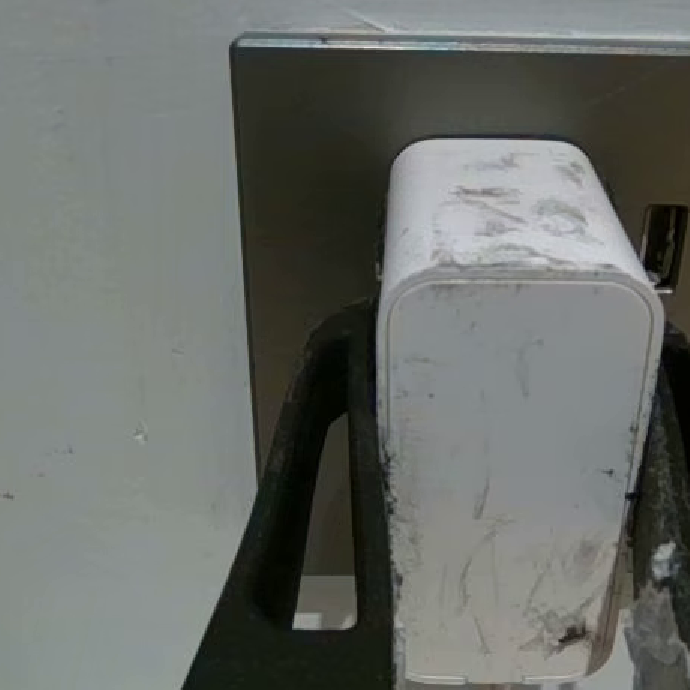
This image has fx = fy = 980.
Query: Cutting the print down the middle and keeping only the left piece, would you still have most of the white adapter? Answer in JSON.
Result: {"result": "no"}
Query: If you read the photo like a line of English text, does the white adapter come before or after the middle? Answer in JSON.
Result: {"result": "after"}
